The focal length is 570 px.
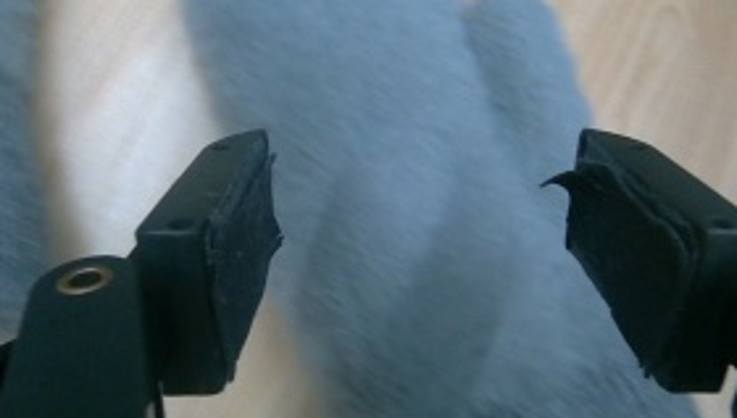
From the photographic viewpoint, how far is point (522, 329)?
0.148 metres

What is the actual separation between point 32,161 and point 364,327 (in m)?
0.100

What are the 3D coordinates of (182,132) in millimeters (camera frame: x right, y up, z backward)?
(-53, 22, -165)

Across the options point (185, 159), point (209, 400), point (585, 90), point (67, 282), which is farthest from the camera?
point (585, 90)

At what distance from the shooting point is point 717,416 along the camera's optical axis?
15.4 centimetres

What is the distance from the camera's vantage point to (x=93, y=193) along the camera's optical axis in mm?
156

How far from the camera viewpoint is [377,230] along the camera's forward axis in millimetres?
152

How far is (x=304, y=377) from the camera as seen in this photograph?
0.479 ft

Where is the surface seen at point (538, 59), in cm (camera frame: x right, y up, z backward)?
(5.3, 4.7, -17.6)

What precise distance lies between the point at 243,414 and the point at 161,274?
0.079 meters

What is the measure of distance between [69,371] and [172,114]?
12.0 centimetres

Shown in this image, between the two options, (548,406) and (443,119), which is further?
(443,119)

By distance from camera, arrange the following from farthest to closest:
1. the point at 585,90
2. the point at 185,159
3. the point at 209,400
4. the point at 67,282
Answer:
the point at 585,90
the point at 185,159
the point at 209,400
the point at 67,282

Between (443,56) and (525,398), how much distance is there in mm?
98

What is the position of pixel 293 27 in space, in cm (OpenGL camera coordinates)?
(-2.2, 5.3, -16.5)

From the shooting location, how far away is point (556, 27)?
0.186 m

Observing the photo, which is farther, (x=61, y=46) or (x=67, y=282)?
(x=61, y=46)

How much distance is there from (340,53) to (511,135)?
56 mm

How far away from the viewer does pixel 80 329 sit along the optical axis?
64 mm

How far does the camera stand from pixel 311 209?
15.4cm

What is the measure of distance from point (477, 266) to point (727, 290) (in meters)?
0.081

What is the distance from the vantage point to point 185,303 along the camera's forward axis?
0.075 m
